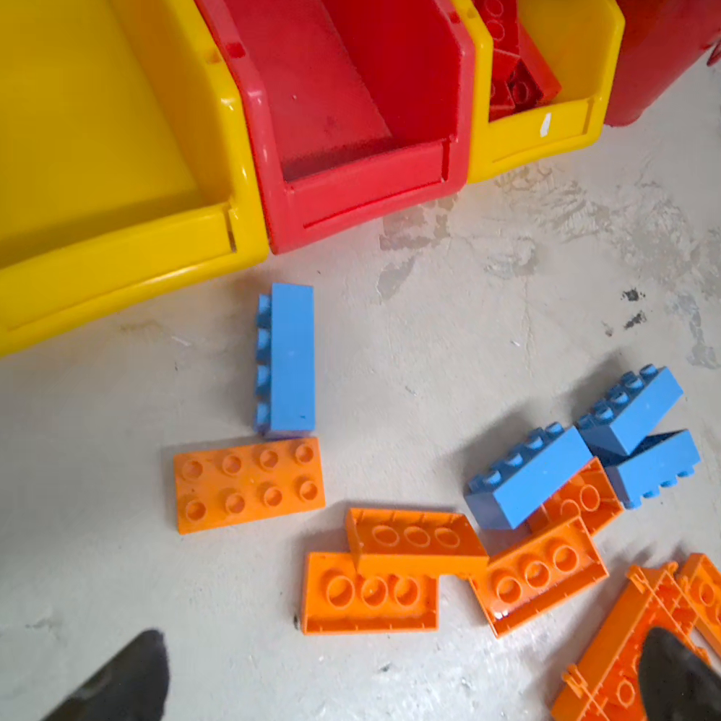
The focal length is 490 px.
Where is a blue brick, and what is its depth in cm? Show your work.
Pixel: (527, 475)
Edge pixels: (475, 517), (580, 436)
Span in the image = sqrt((580 - 475)**2 + (517 - 436)**2) = 133 px
Physical span ~ 7.0 cm
Distance from the camera = focal length * physical span / span in the image = 490 * 7.0 / 133 = 25.8 cm
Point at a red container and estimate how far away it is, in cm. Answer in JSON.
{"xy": [344, 42], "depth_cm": 30.3}
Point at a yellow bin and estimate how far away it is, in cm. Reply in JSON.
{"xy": [12, 93], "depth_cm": 22.9}
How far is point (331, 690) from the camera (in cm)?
22.0
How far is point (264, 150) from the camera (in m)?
0.200
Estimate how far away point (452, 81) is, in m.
0.245
